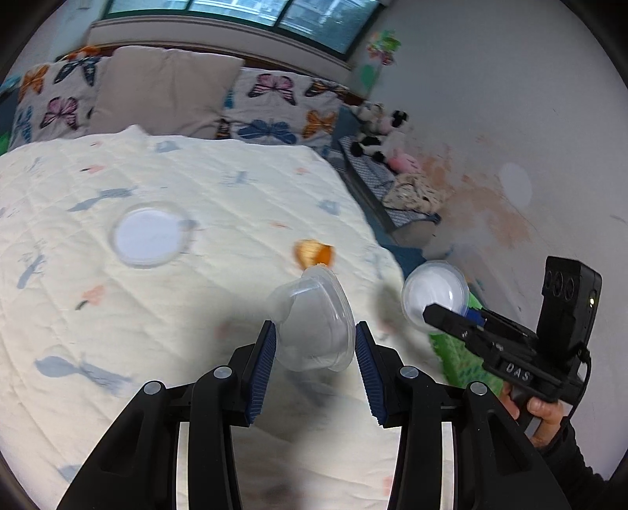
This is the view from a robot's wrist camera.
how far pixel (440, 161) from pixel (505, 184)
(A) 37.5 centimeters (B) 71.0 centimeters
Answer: A
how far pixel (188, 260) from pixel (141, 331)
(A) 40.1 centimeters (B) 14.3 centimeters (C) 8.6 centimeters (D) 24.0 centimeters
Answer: C
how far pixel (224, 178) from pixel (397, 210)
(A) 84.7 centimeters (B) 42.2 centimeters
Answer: A
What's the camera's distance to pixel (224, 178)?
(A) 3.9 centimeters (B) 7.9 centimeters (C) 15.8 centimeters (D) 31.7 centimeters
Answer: D
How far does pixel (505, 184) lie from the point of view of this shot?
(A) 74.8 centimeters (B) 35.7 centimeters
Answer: A
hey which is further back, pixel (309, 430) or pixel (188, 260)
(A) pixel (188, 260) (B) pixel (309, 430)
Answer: A
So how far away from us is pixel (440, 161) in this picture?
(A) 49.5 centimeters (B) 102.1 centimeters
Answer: B
